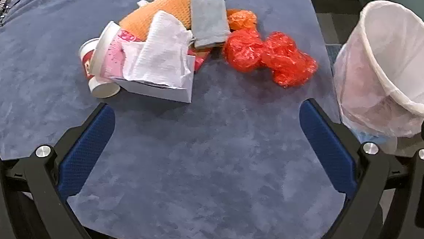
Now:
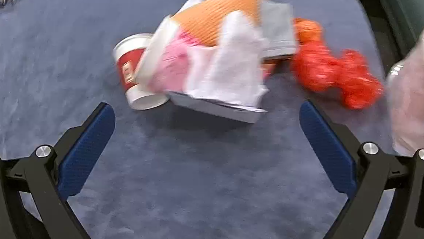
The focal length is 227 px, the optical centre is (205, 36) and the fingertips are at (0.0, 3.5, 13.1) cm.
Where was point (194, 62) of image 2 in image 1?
[128, 53]
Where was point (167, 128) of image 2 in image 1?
[122, 111]
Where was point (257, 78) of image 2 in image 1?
[185, 63]
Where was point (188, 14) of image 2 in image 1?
[131, 17]
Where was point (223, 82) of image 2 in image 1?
[151, 67]
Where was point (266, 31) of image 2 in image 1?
[197, 24]
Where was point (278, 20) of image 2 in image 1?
[211, 13]
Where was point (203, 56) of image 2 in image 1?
[135, 48]
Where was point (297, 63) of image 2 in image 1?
[226, 48]
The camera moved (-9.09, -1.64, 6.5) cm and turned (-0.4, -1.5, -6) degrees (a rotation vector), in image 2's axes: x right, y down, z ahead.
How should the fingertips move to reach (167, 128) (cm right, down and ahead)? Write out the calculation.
Same point in image 1: (122, 111)
Lens distortion: too large to triangulate
Depth ≈ 28.5 cm
Right of the camera ≈ -5.0 cm
Down from the camera ≈ 12.5 cm
Offset = (right, down, depth) − fingertips = (-5.0, 12.5, 28.5) − (0.0, 3.5, 13.1) = (-5.0, 9.0, 15.4) cm
Between the fingers? no
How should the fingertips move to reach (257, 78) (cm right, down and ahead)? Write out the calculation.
Same point in image 1: (185, 63)
Lens distortion: small
Without the rotation = (185, 63) rotated by (0.4, 1.5, 6) degrees = (188, 59)
Shift in x = 188 − 257 = -69 px
Pixels from centre = 188 − 205 = -17 px
Depth = (focal length × move right − pixels from centre × move ahead) ÷ shift = (227 × (-9.09) − (-17) × 6.5) ÷ (-69) = (-2063.43 − (-110.5)) ÷ (-69) = -1952.93 ÷ (-69) = 28.3 cm
Right of the camera ≈ 6.8 cm
Down from the camera ≈ 5.5 cm
Offset = (right, down, depth) − fingertips = (6.8, 5.5, 28.3) − (0.0, 3.5, 13.1) = (6.8, 2.0, 15.2) cm
Between the fingers? no
